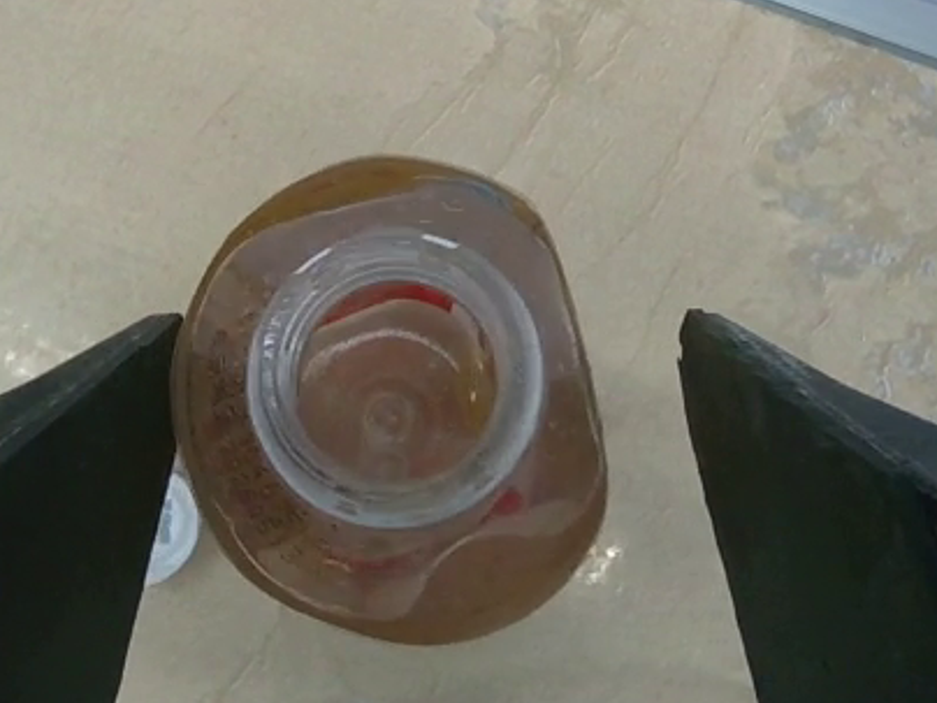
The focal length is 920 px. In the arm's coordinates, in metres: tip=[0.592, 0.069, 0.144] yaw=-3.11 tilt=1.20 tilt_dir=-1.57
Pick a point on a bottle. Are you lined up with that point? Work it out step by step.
Bottle: pixel (386, 418)
Where the gripper would land if lowered vertically: (429, 334)
Error right in the picture ≈ -0.009 m
Error up in the picture ≈ -0.020 m
Picture right, in the arm's axes = (cos(yaw), sin(yaw)) = (cos(-3.11), sin(-3.11)) = (-1.000, -0.032)
Picture up, in the arm's axes = (-sin(yaw), cos(yaw)) = (0.032, -1.000)
Move = error right × picture right + error up × picture up = -0.009 × (-1.000, -0.032) + (-0.020) × (0.032, -1.000) = (0.008, 0.020) m
Target = tip + move = (0.592, 0.069) + (0.008, 0.020) = (0.600, 0.089) m
Distance to move = √(0.008² + 0.020²) = 0.022 m
Lined up (within 0.02 m)? 0.022 ≥ 0.02, so no
